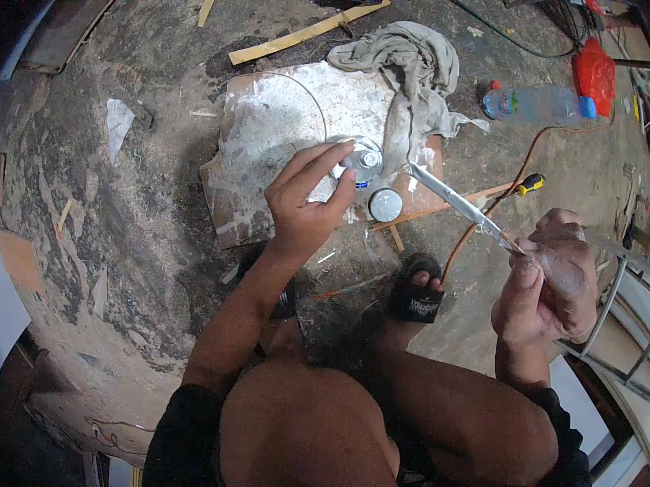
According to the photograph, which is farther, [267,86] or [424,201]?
[424,201]

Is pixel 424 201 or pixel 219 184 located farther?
pixel 424 201

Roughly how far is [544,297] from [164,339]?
0.643 meters

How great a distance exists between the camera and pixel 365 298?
49.5 cm

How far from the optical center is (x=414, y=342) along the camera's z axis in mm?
576

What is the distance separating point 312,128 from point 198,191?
0.212 m

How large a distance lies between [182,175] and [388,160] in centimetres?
34.6

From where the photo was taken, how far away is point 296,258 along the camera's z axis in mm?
285

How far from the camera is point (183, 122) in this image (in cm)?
32.9

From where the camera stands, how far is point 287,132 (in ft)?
1.170

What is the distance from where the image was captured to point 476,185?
1.409 feet

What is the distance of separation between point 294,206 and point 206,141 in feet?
0.784

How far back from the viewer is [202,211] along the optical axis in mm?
389

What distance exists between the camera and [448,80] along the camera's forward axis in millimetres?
302

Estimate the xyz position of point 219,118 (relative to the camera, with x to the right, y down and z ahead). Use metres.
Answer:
(-0.170, -0.198, 0.337)

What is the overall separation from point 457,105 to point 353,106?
203 millimetres

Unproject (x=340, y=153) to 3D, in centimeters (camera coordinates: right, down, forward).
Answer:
(1.4, -8.6, 22.7)

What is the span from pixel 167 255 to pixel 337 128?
382 millimetres

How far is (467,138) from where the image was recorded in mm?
390

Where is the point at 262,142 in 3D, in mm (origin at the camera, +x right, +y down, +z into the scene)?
(-100, -158, 360)
